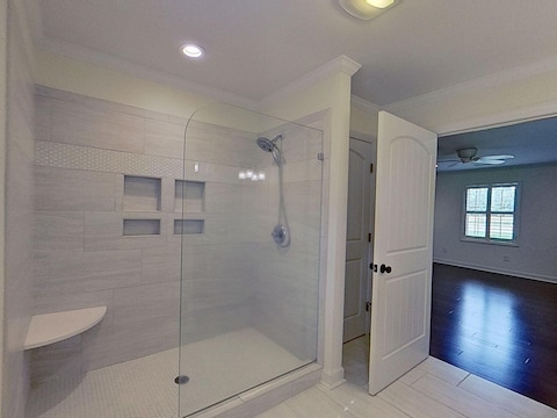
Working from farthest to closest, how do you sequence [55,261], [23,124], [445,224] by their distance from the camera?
[445,224] > [55,261] > [23,124]

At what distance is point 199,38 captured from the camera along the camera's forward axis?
67.4 inches

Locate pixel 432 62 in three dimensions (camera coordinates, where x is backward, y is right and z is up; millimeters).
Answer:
(-2098, 1136, 1113)

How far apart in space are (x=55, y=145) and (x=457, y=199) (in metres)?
8.49

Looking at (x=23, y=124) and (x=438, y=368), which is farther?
(x=438, y=368)

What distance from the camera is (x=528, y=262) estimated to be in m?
6.38

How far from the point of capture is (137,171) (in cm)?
206

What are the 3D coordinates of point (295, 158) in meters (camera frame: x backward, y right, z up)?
(-2.41, 0.13, 0.47)

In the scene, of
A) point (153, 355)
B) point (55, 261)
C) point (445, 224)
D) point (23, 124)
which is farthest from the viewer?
point (445, 224)

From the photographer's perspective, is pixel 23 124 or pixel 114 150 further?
pixel 114 150

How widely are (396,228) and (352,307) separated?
1152 mm

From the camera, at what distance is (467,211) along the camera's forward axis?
7303 millimetres

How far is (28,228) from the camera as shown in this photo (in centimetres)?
143

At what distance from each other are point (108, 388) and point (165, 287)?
2.60ft

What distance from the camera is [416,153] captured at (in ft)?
7.66

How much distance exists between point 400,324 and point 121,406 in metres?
2.16

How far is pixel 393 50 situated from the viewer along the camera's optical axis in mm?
1944

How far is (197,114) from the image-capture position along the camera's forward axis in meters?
2.15

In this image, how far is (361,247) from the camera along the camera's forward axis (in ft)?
9.60

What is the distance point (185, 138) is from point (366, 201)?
6.54ft

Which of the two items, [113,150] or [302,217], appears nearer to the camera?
[113,150]

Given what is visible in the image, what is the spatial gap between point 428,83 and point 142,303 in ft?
10.3

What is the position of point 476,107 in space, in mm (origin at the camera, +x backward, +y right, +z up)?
(-2376, 1631, 856)
